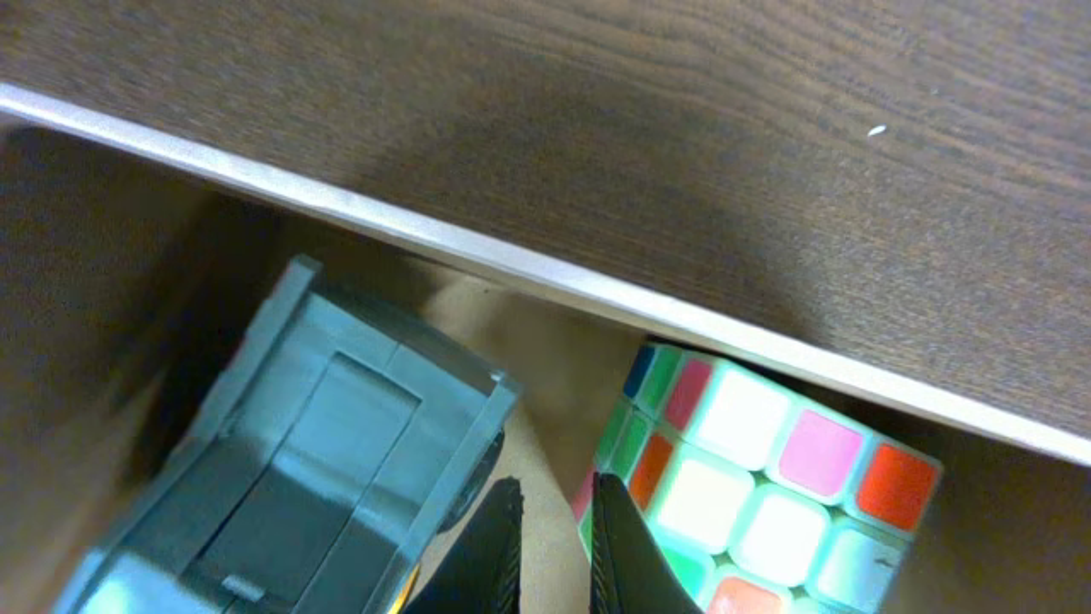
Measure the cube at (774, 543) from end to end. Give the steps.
True size ≈ 1.9 cm
Edges: (760, 575), (796, 494)
Apparent size = √((796 − 760)² + (575 − 494)²) = 89 px
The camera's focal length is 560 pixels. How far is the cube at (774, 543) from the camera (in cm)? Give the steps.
Distance = focal length × true size / apparent size = 560 × 1.9 / 89 = 12.0 cm
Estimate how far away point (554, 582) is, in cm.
17.0
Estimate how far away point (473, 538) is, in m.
0.071
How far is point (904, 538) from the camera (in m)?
0.116
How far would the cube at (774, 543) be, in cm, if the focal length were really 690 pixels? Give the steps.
Distance = focal length × true size / apparent size = 690 × 1.9 / 89 = 14.7 cm
